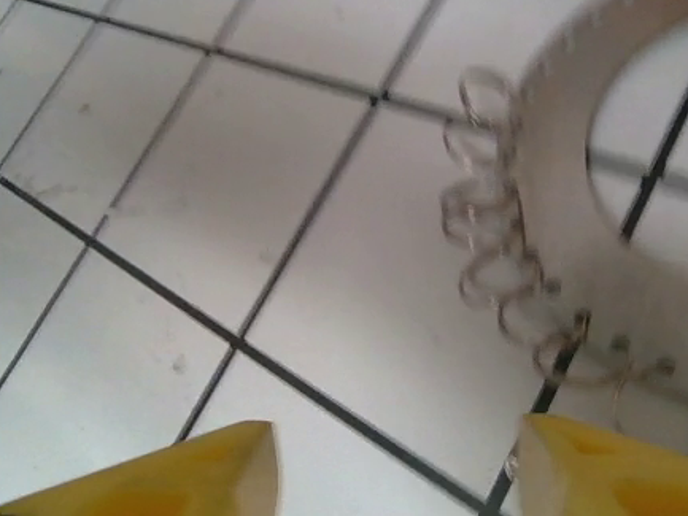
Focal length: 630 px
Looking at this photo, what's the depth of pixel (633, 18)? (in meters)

Around 0.186 m.

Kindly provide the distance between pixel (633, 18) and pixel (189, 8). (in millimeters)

Around 209 mm.

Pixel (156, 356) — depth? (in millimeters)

Around 233 mm.

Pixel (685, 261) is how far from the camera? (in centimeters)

Around 15.6 cm.

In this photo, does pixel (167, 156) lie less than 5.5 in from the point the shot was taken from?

Nope.

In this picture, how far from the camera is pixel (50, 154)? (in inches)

Around 12.4 in.

